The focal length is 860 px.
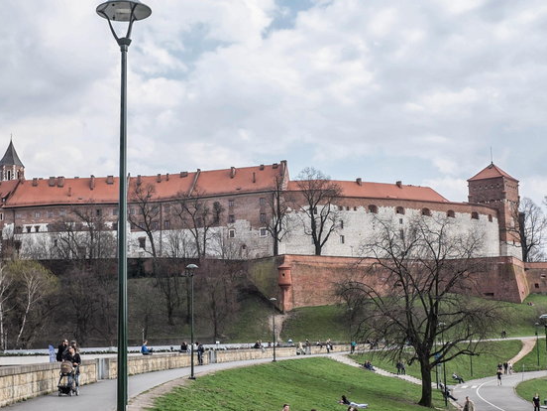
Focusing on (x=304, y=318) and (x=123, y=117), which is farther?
(x=304, y=318)

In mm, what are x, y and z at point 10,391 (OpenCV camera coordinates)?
(-5620, 3970, 18207)

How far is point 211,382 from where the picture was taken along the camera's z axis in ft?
98.8

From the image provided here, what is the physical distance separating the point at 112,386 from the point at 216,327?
2054 inches

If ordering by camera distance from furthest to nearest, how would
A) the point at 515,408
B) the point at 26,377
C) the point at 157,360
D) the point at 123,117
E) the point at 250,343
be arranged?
the point at 250,343 → the point at 515,408 → the point at 157,360 → the point at 26,377 → the point at 123,117

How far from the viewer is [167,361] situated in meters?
37.1

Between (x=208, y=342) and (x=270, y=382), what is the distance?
39.1 meters

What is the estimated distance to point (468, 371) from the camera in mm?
61214

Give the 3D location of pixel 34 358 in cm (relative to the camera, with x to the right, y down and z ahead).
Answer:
(-1278, 818, 4556)

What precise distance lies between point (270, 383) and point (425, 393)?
8197 mm

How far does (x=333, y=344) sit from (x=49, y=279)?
2699 centimetres

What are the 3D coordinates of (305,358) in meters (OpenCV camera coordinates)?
(1.89, 9.02, 50.63)

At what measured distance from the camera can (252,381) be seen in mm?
34676

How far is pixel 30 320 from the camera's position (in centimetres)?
7262

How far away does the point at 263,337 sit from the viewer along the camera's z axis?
75876mm

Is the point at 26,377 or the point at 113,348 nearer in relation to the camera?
the point at 26,377

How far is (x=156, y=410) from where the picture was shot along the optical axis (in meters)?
20.4

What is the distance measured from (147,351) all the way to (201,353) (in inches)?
105

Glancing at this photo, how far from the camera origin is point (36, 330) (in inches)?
2842

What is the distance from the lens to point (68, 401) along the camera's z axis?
20.0 m

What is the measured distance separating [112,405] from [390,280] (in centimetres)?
5713

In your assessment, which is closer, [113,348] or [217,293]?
[113,348]

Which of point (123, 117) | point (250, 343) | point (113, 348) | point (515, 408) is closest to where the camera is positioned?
point (123, 117)
